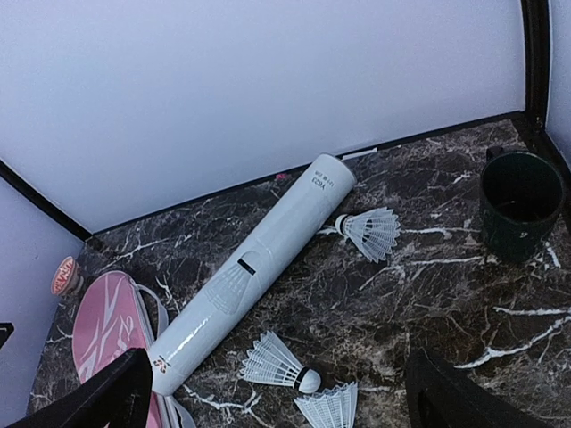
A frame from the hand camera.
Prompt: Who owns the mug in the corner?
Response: I can't tell from the photo.

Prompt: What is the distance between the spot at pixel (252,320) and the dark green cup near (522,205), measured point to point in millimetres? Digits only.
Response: 368

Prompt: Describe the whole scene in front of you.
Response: I see a dark marble-patterned surface with pale veins, backed by light-coloured walls with black edging. A long white tube lies diagonally across it, with white shuttlecocks nearby and a dark mug on the right. On the left are a pink and white object with lettering and a small cup-like item, and the dark tips of my gripper show at the bottom.

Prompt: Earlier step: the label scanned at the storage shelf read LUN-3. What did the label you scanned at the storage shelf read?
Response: The label read LUN-3.

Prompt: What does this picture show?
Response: It shows a white tube, some shuttlecocks, a dark mug and a pink and white item on a dark marbled surface, seen from above my gripper.

